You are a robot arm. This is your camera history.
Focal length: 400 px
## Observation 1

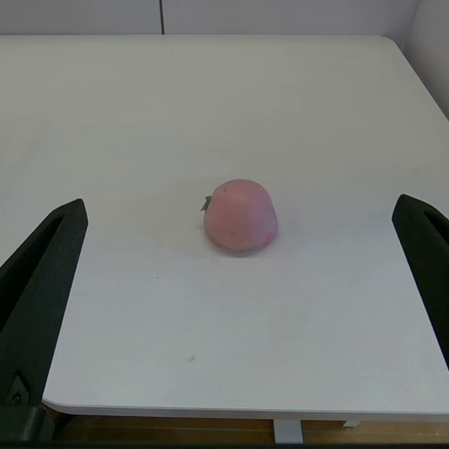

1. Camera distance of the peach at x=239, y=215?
roughly 0.316 metres
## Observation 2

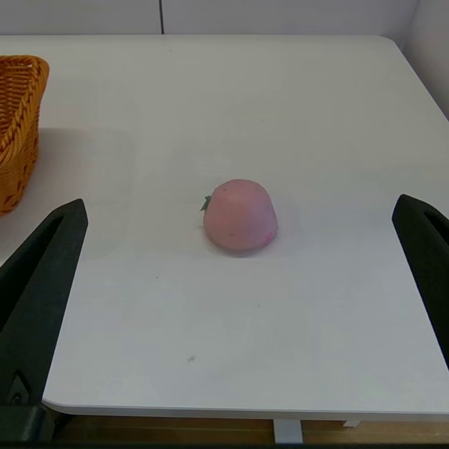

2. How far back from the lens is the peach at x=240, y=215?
roughly 0.317 metres
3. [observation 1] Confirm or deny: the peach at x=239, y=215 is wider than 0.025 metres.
yes
